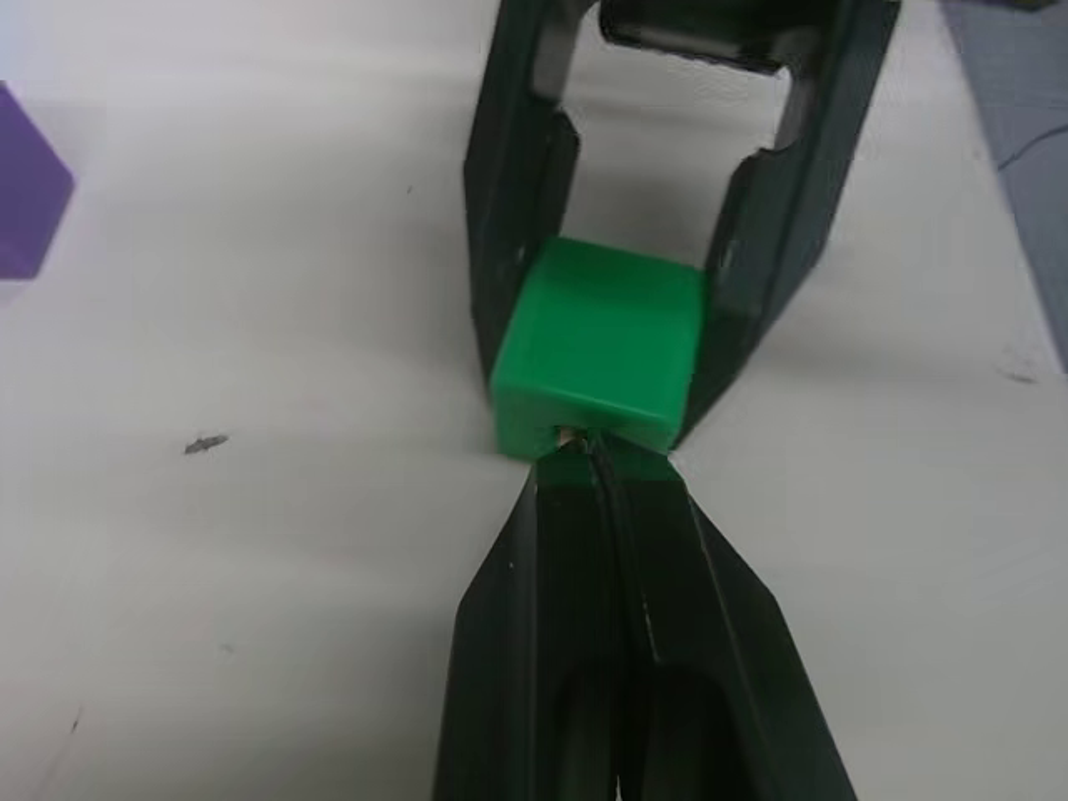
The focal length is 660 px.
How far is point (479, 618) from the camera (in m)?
0.065
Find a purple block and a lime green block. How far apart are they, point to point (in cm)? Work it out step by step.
Purple block: pixel (35, 179), depth: about 13.5 cm
Lime green block: pixel (598, 349), depth: about 9.7 cm
Offset in the image plane: about 11.9 cm
Depth offset = 13.5 - 9.7 = 3.8 cm
Total distance = sqrt(offset in the image plane^2 + depth offset^2) = sqrt(11.9^2 + 3.8^2) = 12.5 cm
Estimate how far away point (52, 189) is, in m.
0.140
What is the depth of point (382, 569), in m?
0.105
